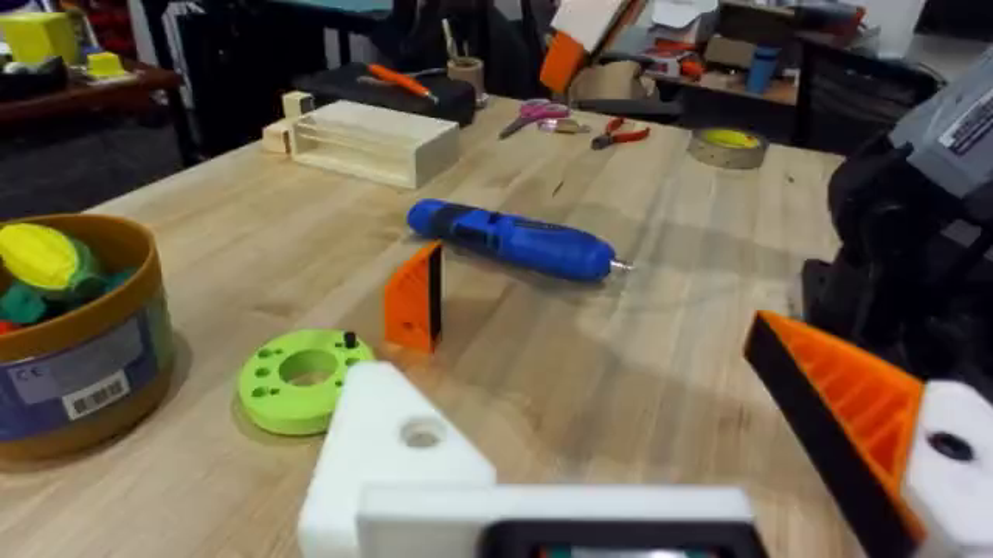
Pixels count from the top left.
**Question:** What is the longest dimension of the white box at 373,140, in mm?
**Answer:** 215 mm.

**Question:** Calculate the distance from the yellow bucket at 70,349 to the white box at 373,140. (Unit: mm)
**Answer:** 445 mm.

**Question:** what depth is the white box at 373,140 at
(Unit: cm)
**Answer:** 68.0 cm.

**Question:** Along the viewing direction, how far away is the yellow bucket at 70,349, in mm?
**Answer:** 294 mm.

